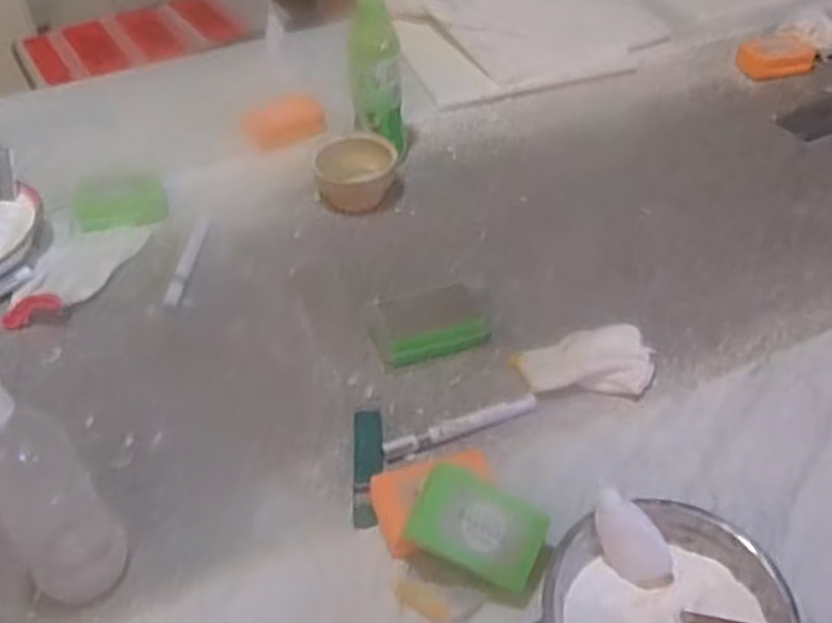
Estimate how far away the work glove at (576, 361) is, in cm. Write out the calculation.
Opposite edges: (514, 362), (654, 362)
Physical size ≈ 12.9 cm
Size in pixels = 654 - 514 = 140 px
Focal length ≈ 830 px
Depth = focal length · physical size / size in pixels = 830 · 12.9 / 140 = 76.5 cm
